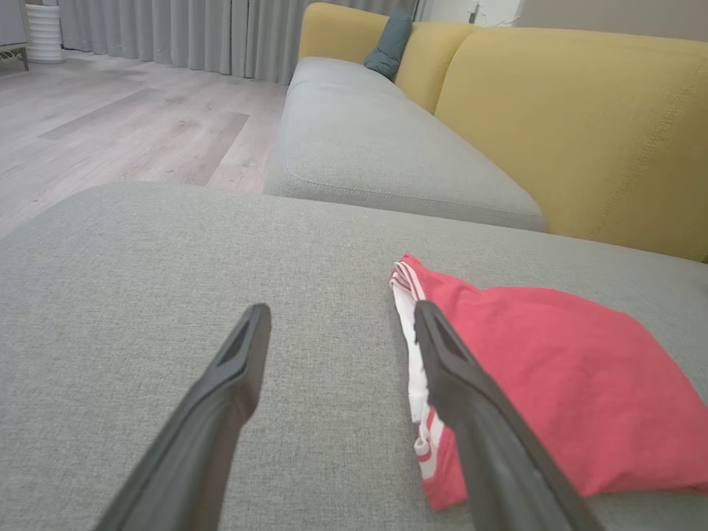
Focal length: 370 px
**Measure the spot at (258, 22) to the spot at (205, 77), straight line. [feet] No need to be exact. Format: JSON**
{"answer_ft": 2}

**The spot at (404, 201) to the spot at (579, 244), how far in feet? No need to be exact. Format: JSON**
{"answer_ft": 1}

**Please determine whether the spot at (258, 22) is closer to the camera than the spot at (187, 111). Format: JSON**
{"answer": false}

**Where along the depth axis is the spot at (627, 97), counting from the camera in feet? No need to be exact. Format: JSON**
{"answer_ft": 2}

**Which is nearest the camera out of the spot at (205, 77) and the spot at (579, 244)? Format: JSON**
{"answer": "spot at (579, 244)"}

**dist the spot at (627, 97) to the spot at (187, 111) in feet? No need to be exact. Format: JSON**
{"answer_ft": 7}

